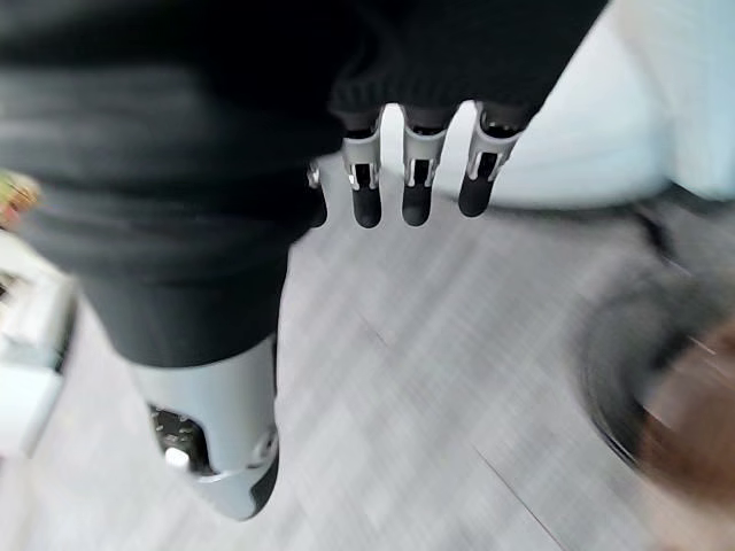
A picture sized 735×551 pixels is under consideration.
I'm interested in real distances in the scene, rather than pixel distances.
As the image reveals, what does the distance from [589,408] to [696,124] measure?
43.3cm

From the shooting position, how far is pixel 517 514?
0.612 meters

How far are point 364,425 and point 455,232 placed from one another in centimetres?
52.8

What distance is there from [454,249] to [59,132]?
0.889 metres

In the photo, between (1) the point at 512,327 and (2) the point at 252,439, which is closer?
(2) the point at 252,439

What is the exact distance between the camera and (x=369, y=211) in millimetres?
195

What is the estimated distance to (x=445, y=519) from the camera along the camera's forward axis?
68.7 cm

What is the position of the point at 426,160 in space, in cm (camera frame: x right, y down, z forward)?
(3.0, -5.2, 14.4)

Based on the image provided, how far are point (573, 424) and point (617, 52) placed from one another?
0.531m

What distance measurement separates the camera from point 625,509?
1.711 ft

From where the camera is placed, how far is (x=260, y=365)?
2.73 inches

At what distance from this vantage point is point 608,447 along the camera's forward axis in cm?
55.7

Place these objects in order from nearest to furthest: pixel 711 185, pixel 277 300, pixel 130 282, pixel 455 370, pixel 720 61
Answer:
1. pixel 130 282
2. pixel 277 300
3. pixel 720 61
4. pixel 711 185
5. pixel 455 370

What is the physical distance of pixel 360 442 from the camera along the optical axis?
0.885 meters

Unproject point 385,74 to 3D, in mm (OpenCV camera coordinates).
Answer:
(6, -37, 62)

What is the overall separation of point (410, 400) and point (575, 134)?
0.609 metres

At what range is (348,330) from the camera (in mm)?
1049

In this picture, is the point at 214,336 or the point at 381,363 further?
the point at 381,363

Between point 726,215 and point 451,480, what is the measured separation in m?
0.632

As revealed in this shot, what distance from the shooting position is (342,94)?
0.207ft

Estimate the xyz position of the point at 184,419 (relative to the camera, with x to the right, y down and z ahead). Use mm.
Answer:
(-31, 23, 66)

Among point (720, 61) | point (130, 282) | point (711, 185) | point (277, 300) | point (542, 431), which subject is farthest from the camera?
point (542, 431)

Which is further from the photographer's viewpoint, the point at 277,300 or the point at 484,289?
the point at 484,289
